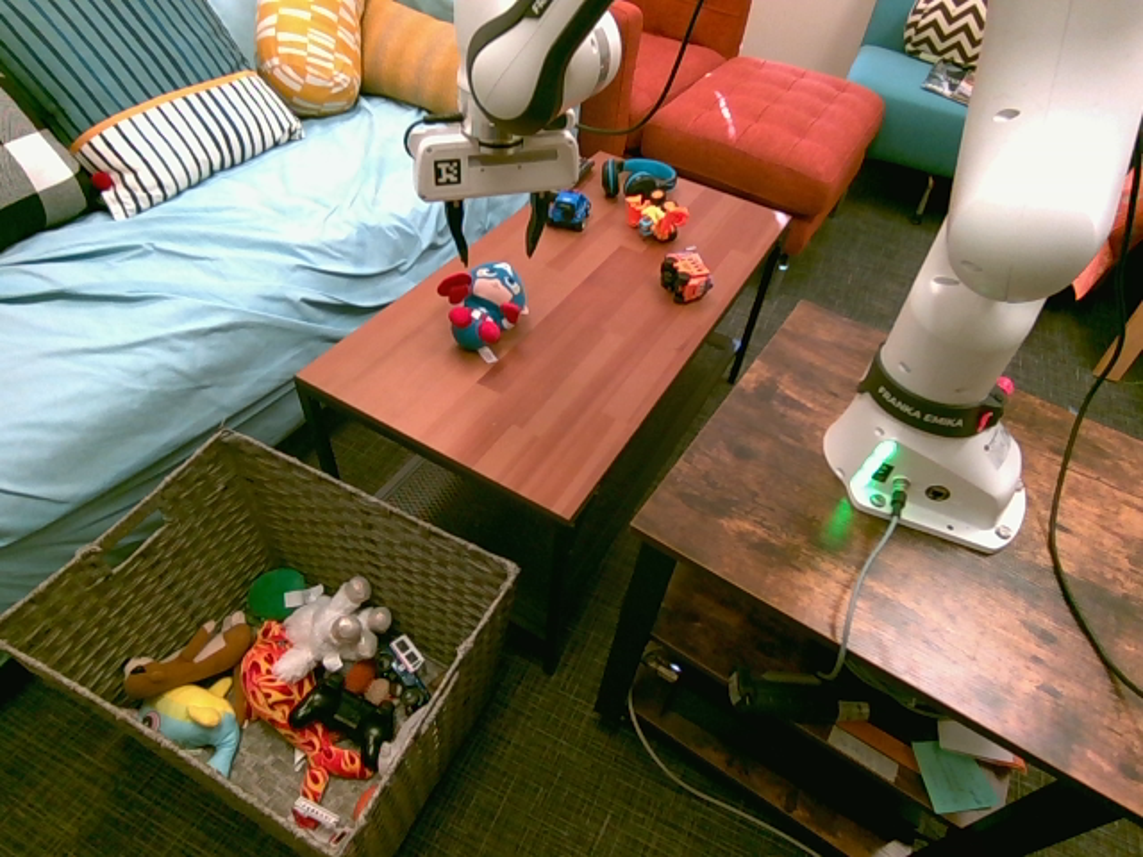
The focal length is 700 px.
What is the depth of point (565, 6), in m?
0.577
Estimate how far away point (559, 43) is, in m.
0.595
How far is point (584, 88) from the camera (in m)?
0.681
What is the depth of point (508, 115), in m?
0.645
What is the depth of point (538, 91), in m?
0.625
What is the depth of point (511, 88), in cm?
62.6
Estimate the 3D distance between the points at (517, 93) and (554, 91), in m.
0.034
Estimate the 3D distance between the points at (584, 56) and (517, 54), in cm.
8.3
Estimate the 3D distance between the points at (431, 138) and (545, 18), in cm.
24.0
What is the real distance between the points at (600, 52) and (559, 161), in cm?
17.7
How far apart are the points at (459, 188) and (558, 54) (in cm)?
26.1
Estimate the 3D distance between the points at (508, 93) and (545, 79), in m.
0.037
